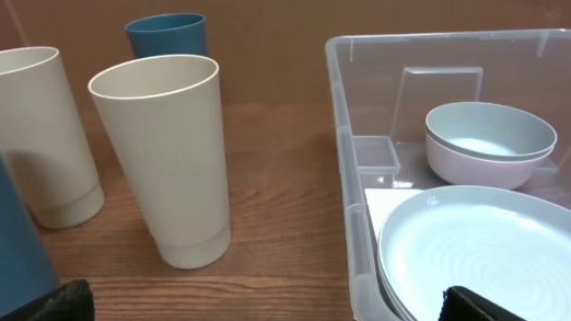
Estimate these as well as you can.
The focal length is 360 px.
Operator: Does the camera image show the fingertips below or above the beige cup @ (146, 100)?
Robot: Below.
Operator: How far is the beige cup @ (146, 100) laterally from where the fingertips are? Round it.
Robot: Left by 7 centimetres.
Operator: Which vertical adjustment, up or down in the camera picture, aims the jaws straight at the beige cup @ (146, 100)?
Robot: Up.
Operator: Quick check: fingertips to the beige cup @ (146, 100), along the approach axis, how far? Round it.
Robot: Approximately 14 centimetres.
